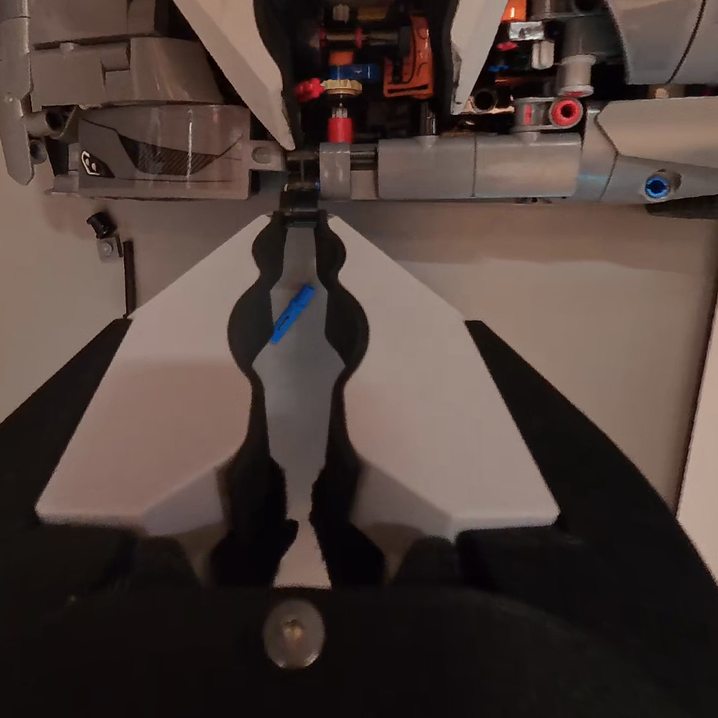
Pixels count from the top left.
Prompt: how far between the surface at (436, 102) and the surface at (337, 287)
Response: ~6.6 centimetres.

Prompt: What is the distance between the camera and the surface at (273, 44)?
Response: ~9.9 centimetres.

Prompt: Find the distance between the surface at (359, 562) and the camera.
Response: ~21.0 centimetres.

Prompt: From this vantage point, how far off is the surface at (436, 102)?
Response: ~13.2 centimetres.

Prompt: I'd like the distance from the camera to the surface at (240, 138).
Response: ~12.6 centimetres.

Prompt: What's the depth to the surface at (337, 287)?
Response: ~10.3 centimetres.

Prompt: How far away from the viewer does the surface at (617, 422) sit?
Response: ~19.6 centimetres.

